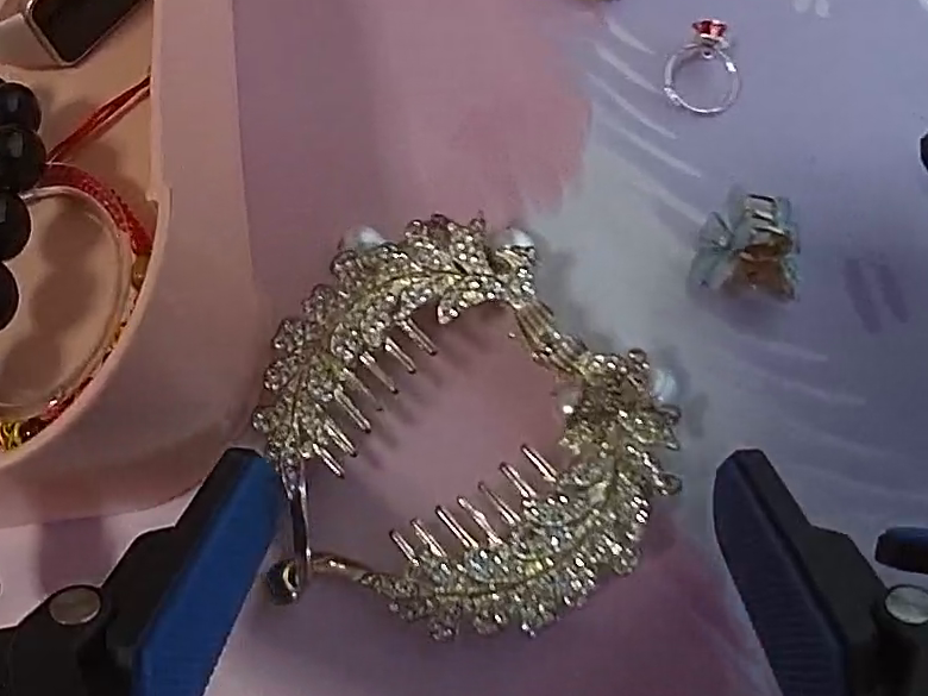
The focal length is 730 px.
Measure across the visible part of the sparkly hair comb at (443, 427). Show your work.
Actual size ≈ 7.6 cm
Edge pixels: (255, 427), (672, 427)
Apparent size = 672 − 255 = 417 px
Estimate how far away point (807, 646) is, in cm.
7.3
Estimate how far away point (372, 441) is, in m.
0.129
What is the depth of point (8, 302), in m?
0.121
